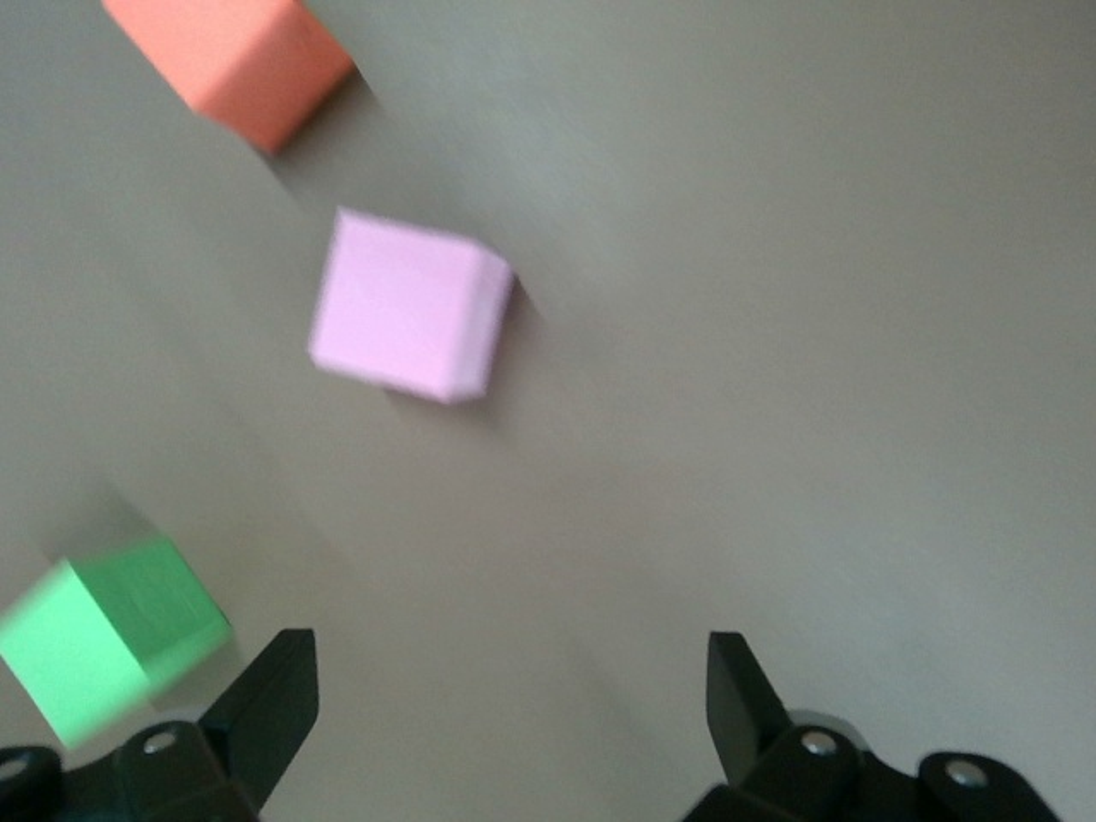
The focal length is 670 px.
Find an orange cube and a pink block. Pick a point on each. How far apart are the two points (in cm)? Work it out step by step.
Orange cube: at (252, 64), depth ~ 27.7 cm
Pink block: at (413, 298), depth ~ 26.8 cm
Difference in the image plane ~ 12.3 cm
Depth difference = 27.7 - 26.8 = 0.9 cm
Straight-line distance = sqrt(difference in the image plane**2 + depth difference**2) = sqrt(12.3**2 + 0.9**2) = 12.3 cm
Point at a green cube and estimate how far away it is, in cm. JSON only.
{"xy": [112, 625], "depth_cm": 30.2}
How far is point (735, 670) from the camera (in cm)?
13.0
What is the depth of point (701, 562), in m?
0.322
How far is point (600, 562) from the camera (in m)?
0.328
